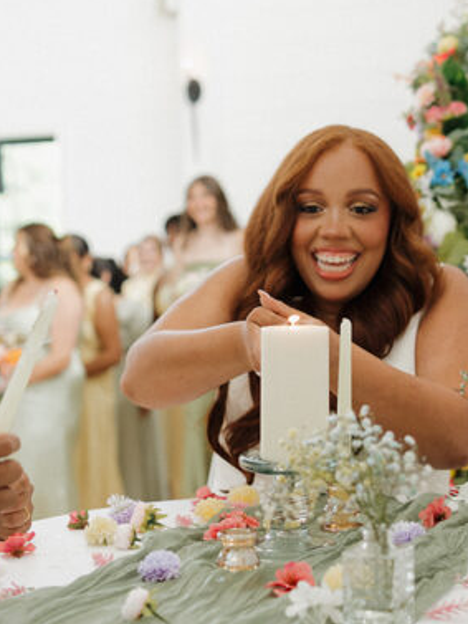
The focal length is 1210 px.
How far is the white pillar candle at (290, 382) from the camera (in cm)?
175.8
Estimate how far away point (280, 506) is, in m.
1.819
